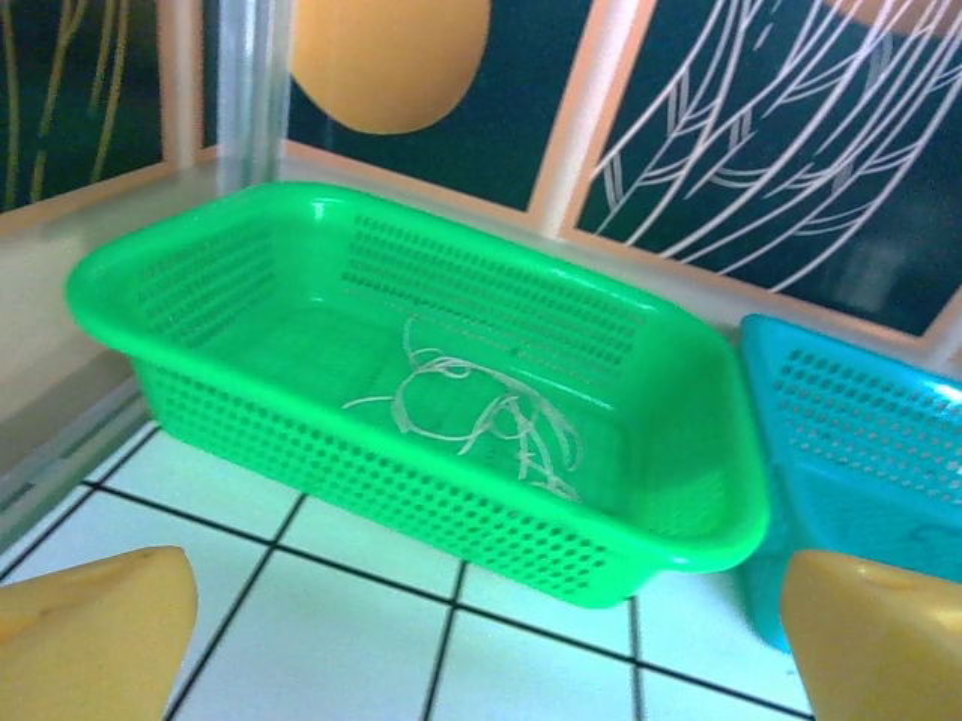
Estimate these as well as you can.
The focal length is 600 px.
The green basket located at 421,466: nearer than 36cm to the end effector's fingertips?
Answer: yes
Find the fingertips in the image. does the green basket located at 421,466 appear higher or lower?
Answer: higher
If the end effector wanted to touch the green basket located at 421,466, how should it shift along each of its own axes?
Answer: 2.7cm left, 8.2cm down, 14.2cm forward
